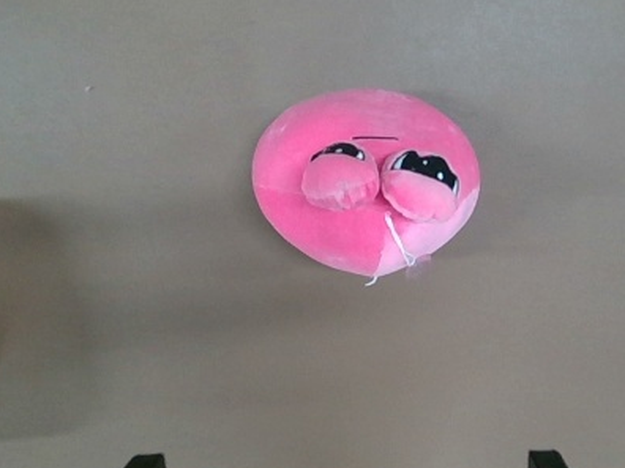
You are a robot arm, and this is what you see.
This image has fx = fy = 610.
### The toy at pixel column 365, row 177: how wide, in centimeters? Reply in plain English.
The real width of the toy at pixel column 365, row 177 is roughly 16.1 cm.

